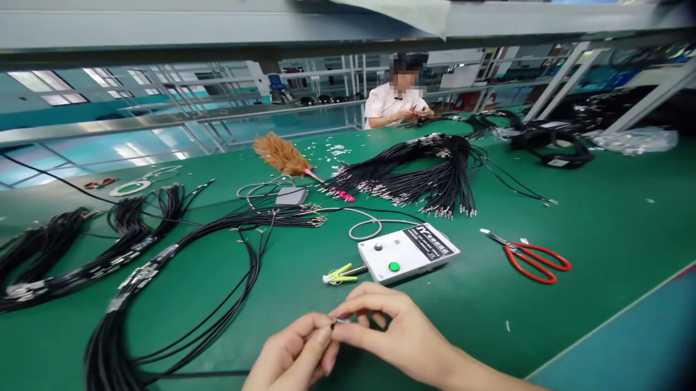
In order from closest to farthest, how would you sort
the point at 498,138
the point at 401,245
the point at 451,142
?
the point at 401,245 < the point at 451,142 < the point at 498,138

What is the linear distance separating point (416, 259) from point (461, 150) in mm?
529

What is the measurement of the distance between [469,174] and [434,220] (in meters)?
0.23

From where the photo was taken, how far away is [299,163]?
0.64m

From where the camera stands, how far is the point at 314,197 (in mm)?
520

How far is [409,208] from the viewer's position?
46.0 centimetres

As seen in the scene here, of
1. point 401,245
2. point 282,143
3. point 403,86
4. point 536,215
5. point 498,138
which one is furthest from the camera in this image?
point 403,86

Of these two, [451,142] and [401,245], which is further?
[451,142]

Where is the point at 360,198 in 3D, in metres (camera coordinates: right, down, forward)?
(0.021, 0.011, 0.504)

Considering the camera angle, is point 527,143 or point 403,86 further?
point 403,86

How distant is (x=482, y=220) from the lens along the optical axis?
1.383ft

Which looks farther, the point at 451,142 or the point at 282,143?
the point at 282,143

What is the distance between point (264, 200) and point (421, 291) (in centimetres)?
49.1

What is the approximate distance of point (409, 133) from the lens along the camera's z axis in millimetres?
1049

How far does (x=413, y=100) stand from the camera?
1188 mm

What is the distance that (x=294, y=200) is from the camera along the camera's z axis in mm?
502

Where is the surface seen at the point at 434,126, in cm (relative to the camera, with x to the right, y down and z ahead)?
(53.2, -60.4, 112.5)

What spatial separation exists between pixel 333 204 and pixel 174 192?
607 millimetres

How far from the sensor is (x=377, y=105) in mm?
1112

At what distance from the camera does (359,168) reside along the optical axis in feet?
1.99

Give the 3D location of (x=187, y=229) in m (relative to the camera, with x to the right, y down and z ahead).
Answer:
(-0.439, 0.117, 0.451)

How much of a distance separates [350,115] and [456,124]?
8.437 feet

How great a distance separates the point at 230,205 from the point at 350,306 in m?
0.53
